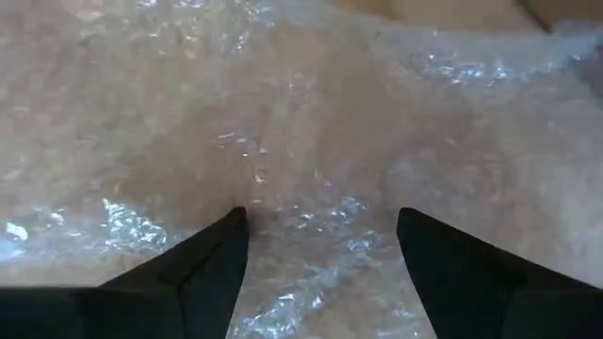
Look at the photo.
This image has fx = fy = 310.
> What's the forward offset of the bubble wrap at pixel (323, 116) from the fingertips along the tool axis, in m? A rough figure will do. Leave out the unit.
0.02
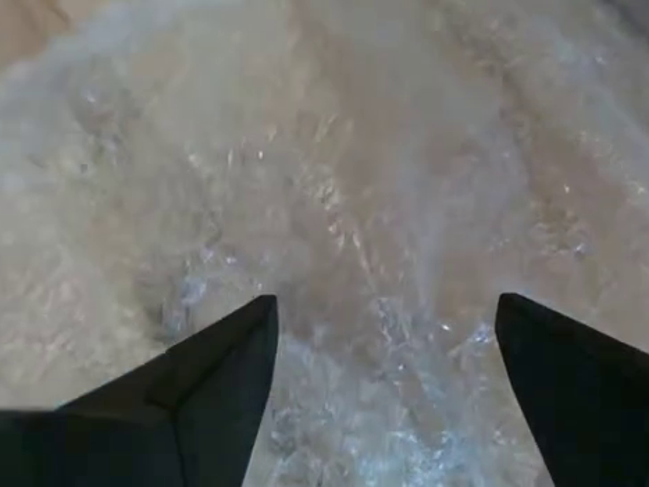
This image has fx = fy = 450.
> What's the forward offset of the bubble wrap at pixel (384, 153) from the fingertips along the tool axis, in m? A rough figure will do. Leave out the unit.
0.05
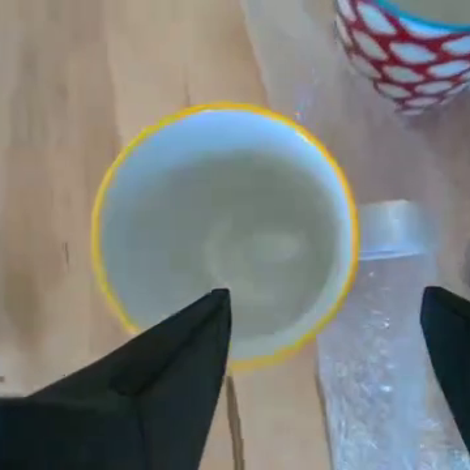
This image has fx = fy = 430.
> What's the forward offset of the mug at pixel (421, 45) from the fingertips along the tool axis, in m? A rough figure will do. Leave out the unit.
0.07
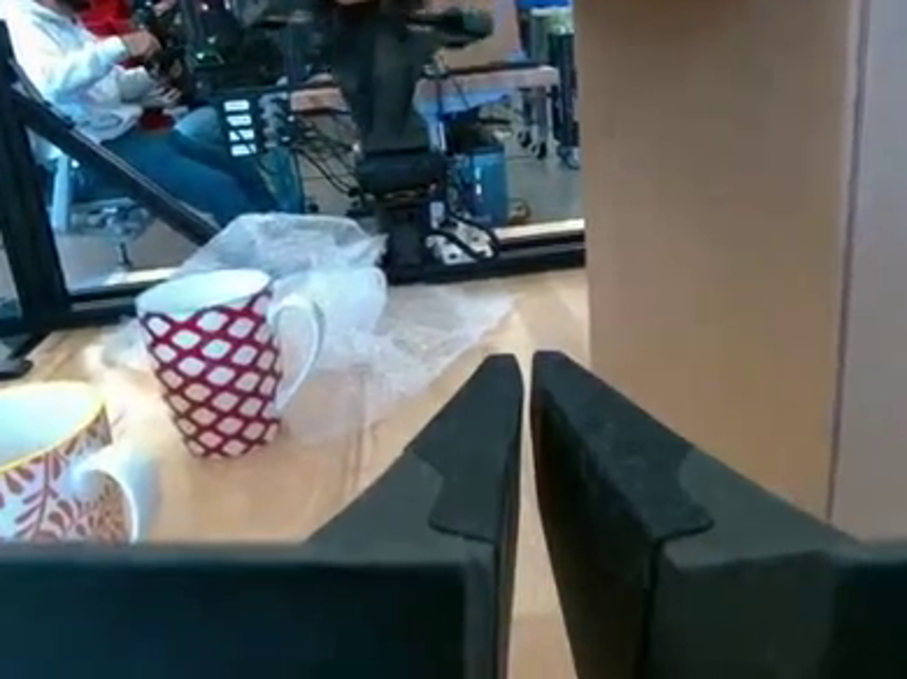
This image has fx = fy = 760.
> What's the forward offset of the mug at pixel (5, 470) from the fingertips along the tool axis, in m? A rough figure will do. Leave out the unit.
0.15
